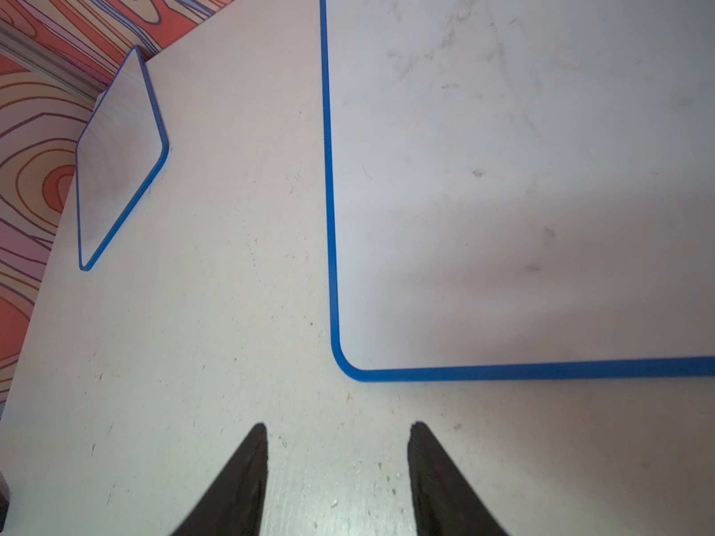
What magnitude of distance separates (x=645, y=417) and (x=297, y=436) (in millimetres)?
161

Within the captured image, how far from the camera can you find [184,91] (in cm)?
36.2

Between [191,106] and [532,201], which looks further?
[191,106]

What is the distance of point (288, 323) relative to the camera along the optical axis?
20.2 cm

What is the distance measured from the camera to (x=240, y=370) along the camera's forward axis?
0.702ft

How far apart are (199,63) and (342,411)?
1.340 ft

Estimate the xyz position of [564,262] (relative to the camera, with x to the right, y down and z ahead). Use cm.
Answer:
(8.9, -0.2, 13.5)

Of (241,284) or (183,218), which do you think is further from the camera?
(183,218)

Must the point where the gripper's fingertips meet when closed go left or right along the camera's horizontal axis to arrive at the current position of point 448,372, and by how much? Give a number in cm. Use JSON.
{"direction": "right", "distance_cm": 4.8}

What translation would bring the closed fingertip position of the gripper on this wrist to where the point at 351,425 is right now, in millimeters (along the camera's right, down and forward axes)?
(1, 30, 70)

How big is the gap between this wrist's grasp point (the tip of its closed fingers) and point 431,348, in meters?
0.073

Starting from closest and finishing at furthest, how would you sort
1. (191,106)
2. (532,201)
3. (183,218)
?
(532,201), (183,218), (191,106)

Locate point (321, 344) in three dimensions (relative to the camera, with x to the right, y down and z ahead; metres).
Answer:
(-0.023, 0.044, 0.186)

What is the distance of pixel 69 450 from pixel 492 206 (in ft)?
1.514

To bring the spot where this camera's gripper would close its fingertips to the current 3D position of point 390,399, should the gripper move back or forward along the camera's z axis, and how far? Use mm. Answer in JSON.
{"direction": "forward", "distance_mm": 64}

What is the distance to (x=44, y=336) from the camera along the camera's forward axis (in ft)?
1.370

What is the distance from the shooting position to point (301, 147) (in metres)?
0.234

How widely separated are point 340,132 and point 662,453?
219 mm

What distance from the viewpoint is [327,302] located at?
19.0 centimetres

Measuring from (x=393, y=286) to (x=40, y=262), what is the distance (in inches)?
26.72

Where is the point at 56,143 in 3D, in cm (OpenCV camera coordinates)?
(-56.0, -21.6, 52.8)

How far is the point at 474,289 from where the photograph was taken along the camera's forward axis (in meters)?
0.150

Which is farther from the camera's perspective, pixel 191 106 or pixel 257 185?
pixel 191 106

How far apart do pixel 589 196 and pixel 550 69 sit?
6.7 cm

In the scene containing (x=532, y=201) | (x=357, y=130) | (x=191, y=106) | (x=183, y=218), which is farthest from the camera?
(x=191, y=106)

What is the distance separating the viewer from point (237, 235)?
0.249 meters

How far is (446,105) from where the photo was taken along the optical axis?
7.07 inches
